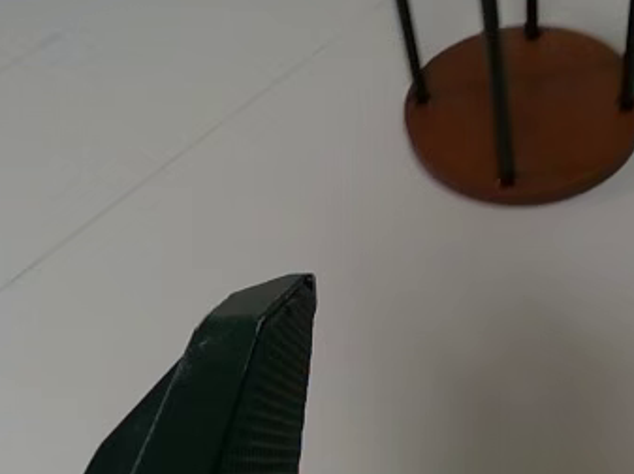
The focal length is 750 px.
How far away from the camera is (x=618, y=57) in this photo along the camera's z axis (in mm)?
316

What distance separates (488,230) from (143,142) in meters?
0.18

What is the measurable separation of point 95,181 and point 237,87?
0.272 feet

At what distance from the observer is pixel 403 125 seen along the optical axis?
13.32 inches

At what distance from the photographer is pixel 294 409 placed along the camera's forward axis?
0.291 ft

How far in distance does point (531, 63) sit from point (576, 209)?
0.261 ft

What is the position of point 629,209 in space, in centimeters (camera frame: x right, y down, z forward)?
(12.3, -1.1, 28.0)

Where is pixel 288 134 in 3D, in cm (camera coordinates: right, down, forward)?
(-1.3, -4.8, 35.3)

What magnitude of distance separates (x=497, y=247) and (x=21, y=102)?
0.28 m

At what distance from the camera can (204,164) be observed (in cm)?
35.4

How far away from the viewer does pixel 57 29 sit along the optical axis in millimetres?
456

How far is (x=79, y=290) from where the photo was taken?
33.4 centimetres

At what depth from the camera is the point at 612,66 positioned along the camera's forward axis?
0.31 metres

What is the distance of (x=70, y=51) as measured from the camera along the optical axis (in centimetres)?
43.9

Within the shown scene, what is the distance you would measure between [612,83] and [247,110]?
171 mm

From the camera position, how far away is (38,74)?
1.426 ft

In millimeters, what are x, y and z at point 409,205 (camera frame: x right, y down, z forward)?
(39, -13, 311)
